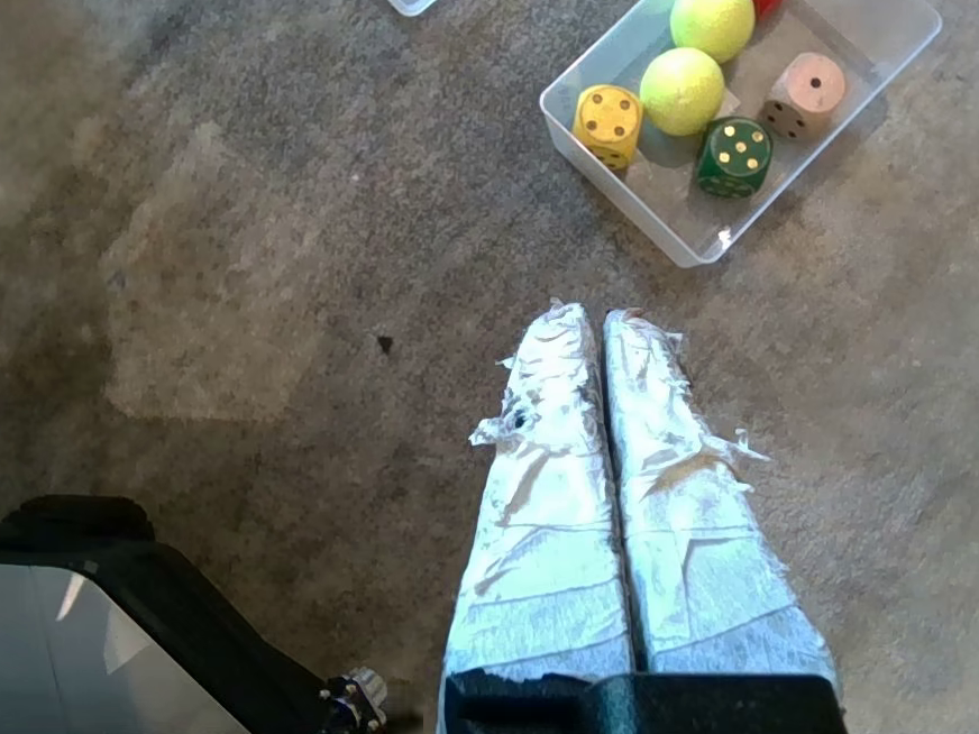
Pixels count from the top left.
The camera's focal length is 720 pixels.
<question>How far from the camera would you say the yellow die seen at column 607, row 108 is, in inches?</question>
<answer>21.9 inches</answer>
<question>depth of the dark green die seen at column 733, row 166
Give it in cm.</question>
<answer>55.5 centimetres</answer>
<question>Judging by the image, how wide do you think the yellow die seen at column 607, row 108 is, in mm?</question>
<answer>50 millimetres</answer>
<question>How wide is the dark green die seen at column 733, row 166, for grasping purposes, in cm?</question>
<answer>5.2 centimetres</answer>
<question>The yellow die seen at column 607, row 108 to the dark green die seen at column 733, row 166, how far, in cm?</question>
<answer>10.7 centimetres</answer>
